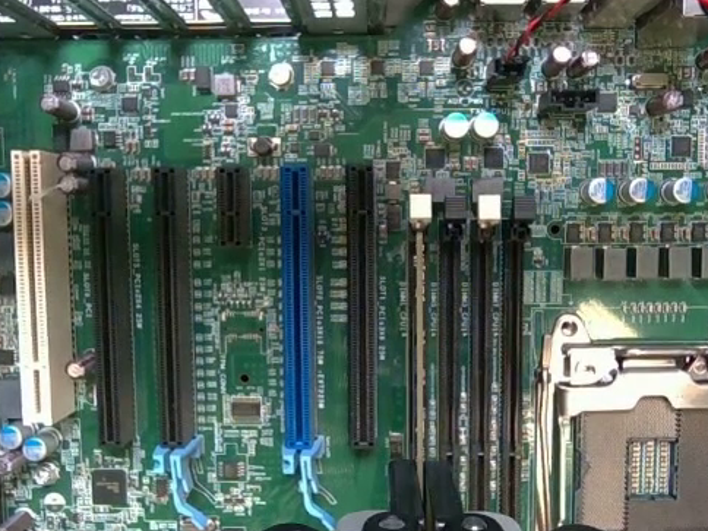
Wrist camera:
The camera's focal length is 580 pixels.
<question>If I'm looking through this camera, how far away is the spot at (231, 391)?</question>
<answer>19.6 cm</answer>
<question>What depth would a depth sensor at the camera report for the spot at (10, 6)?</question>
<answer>16.7 cm</answer>
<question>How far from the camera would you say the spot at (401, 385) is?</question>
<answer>19.2 cm</answer>
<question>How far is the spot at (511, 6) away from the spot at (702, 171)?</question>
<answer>8.3 cm</answer>
